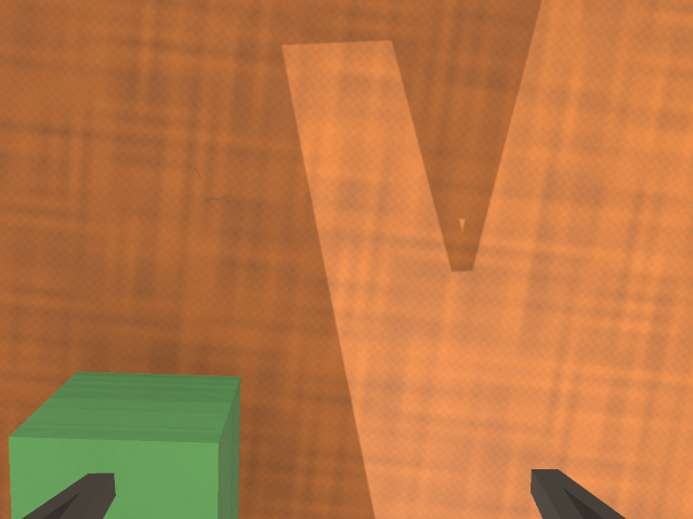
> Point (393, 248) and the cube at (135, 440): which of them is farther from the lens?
Point (393, 248) is deeper.
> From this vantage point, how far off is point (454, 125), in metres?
Roughly 0.16 metres.
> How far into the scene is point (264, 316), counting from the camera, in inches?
7 inches, roughly.
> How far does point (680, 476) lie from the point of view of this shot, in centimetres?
I'd say 18 centimetres.
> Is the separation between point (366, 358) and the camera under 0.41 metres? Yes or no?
yes
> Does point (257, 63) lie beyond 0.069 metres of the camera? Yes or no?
yes
